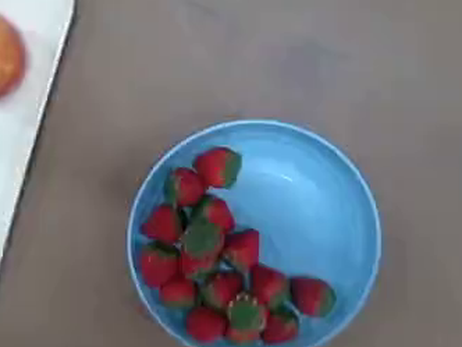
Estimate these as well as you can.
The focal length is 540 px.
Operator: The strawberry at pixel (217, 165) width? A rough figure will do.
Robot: About 3 centimeters.
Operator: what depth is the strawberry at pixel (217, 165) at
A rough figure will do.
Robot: About 40 centimeters.
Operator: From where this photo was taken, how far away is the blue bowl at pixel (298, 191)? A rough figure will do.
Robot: About 43 centimeters.
